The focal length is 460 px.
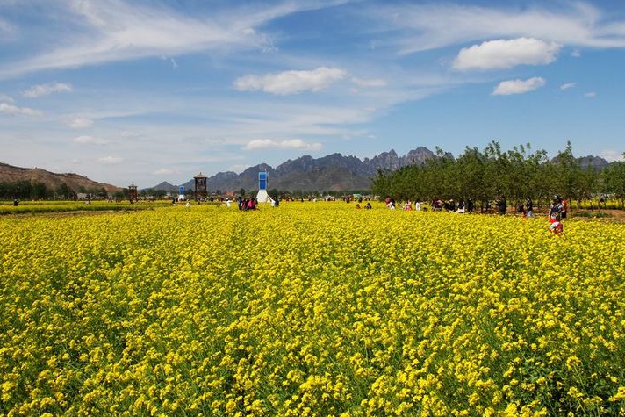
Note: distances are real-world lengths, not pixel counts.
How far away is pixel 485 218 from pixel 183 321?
77.2ft

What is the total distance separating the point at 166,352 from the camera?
7847 mm

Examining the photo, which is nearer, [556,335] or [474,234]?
[556,335]

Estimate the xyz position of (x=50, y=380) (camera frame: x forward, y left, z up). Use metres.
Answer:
(6.82, 3.74, -2.47)

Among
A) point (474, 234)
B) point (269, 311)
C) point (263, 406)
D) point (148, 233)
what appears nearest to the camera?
point (263, 406)

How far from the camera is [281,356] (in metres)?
6.83

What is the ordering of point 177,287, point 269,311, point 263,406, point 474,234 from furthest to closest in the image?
point 474,234 > point 177,287 > point 269,311 > point 263,406

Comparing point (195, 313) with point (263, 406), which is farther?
point (195, 313)

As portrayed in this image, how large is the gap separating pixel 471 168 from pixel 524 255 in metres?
38.7

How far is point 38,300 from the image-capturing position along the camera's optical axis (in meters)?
10.7

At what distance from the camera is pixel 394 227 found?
20371mm

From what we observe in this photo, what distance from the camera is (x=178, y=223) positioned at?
97.2 feet

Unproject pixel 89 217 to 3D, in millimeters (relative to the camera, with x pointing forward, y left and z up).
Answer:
(40319, 18910, -755)

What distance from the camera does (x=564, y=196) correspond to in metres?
47.7

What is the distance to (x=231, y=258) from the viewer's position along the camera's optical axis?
1454 centimetres

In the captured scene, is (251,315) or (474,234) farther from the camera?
(474,234)

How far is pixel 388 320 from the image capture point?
296 inches

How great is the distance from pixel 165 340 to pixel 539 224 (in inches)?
692

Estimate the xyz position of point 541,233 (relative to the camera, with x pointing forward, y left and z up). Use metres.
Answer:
(15.89, -8.06, -0.90)

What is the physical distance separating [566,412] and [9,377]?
750 centimetres

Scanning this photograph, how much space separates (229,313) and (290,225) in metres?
15.6

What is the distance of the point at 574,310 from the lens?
761cm

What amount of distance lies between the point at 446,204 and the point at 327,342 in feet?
146
